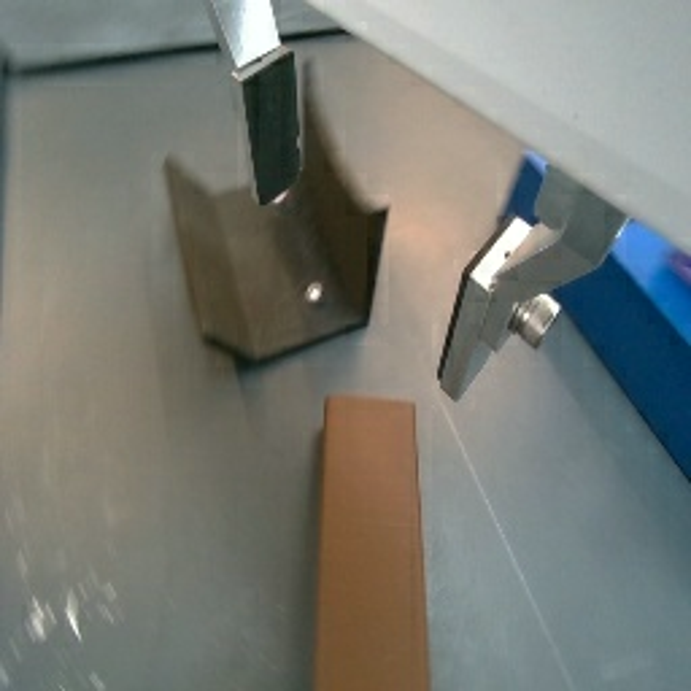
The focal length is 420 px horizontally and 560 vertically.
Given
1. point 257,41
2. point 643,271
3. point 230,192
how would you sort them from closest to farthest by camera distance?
point 257,41, point 643,271, point 230,192

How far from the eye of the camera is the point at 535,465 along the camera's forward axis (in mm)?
245

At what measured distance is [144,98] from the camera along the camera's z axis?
14.69 inches

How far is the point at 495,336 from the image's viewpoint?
0.123m

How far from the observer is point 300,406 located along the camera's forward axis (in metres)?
0.250

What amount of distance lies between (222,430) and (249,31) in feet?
0.520

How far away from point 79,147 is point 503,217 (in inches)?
13.51

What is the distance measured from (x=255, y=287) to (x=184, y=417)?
0.255 ft

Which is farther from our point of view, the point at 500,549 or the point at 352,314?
the point at 352,314

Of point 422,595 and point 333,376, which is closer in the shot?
point 422,595

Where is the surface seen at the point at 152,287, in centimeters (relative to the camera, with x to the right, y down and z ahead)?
(-12.3, -2.9, 28.0)

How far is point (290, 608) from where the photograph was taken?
0.658 feet

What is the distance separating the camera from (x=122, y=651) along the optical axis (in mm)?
187

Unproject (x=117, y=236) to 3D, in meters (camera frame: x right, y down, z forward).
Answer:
(-0.157, -0.058, 0.298)

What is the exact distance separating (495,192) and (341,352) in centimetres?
18.6

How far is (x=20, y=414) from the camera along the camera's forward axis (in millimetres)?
232

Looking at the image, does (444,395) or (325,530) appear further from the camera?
(444,395)

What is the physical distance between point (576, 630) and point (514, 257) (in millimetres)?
172

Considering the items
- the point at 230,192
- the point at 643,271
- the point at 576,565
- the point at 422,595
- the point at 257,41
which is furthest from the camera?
the point at 230,192

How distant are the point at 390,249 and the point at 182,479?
0.610 ft

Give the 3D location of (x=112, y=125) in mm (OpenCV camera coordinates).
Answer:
(-190, -139, 353)

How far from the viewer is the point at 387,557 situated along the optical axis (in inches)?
7.35

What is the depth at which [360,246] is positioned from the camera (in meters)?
0.251
